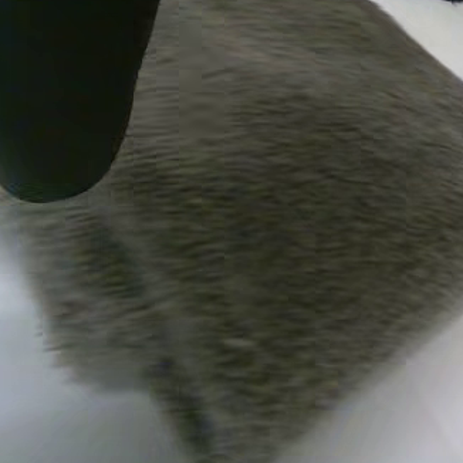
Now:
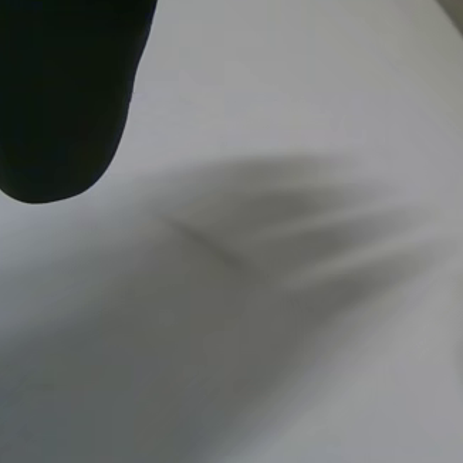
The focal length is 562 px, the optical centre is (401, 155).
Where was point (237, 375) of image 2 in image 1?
out of view
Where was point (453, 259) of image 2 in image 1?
out of view
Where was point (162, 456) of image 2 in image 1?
out of view
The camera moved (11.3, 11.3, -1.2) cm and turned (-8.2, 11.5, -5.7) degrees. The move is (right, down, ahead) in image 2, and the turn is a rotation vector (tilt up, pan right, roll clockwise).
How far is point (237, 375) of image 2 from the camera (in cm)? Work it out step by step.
Same point in image 1: out of view, so can't triangulate
Depth by eye ~ 18.8 cm
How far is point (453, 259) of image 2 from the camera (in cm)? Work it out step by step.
Same point in image 1: out of view, so can't triangulate
Depth by eye ~ 33.7 cm
